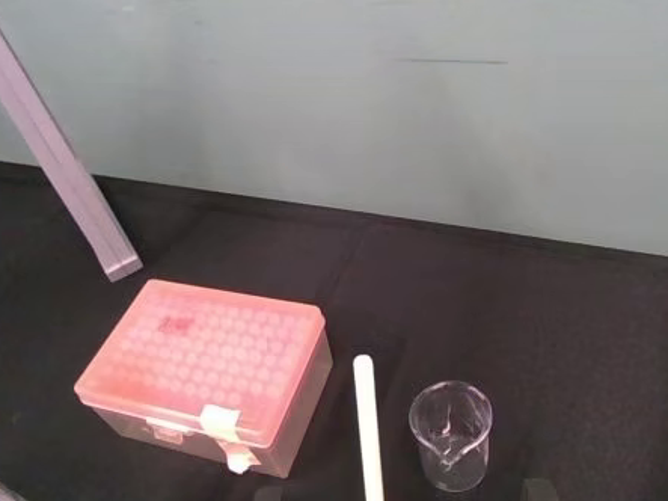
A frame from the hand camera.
Roughly how far is point column 311, row 142 from point column 493, row 101 in the actual scene, in centimetres? Tell me briefly. -> Roughly 25.8 centimeters in a straight line.
Roughly how far is point column 588, row 133 from point column 560, row 64 in the actual scene, in centimetres? Tell me briefly. -> Roughly 8.9 centimeters in a straight line.
Roughly how far is point column 665, row 141 from point column 572, row 64 in the actual scene, in centimetres? Tell me briefly. -> Roughly 13.4 centimeters in a straight line.
Please tell me the depth of point column 665, row 141 as seen from the camera. Give it in centimetres. Tell me briefly. -> 62.0 centimeters or so.
Find the depth of point column 572, row 64. Give it in centimetres. Tell me briefly. -> Depth: 60.3 centimeters.
Does point column 6, row 209 or point column 311, row 142 sit farther from the camera? Answer in a sentence. -> The more distant is point column 311, row 142.
Need depth of point column 588, row 133 from the camera. Give it in centimetres. Answer in a sentence. -> The camera is 64.9 centimeters from point column 588, row 133.
Give the depth of point column 493, row 101 relative to the camera. Give it in centimetres. Tell me briefly. -> Approximately 66.8 centimeters.
